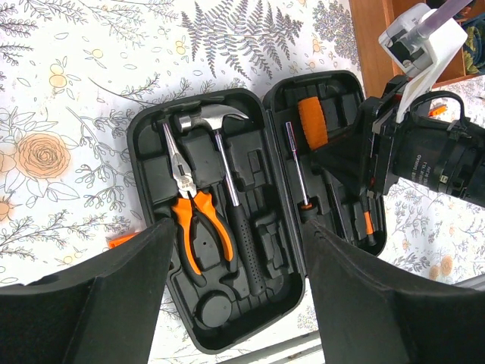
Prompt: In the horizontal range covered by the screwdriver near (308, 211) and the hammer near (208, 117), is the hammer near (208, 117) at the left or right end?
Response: left

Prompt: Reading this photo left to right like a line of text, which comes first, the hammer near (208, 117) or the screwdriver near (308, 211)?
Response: the hammer

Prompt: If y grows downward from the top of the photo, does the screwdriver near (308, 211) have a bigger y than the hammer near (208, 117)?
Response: yes

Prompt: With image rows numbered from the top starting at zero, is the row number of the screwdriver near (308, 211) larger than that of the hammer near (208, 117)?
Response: yes

